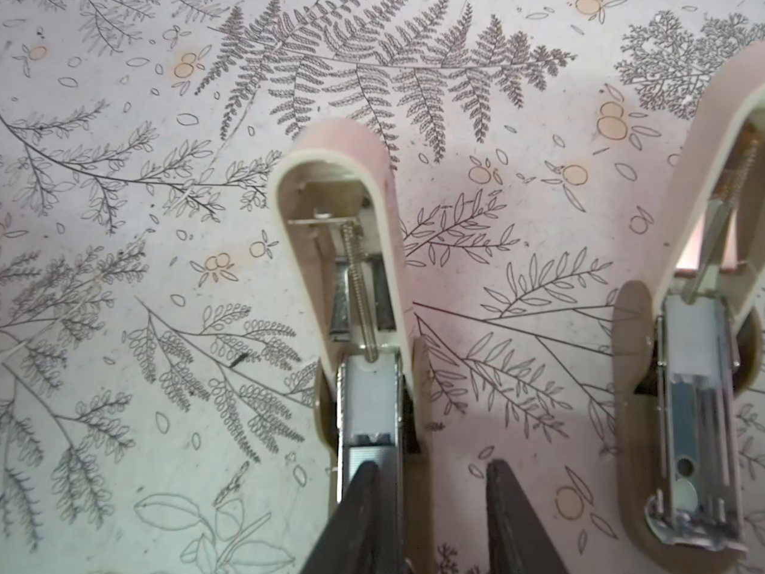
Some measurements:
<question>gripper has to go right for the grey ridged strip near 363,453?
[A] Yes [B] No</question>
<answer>B</answer>
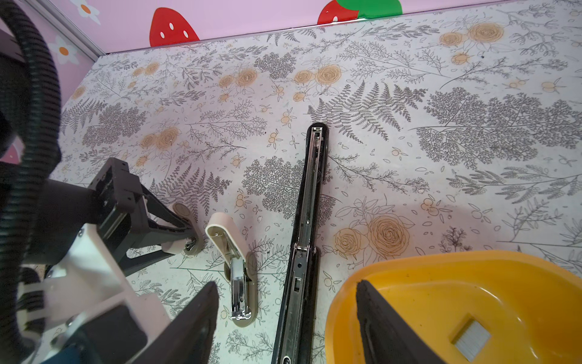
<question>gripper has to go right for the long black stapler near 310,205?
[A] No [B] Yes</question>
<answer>B</answer>
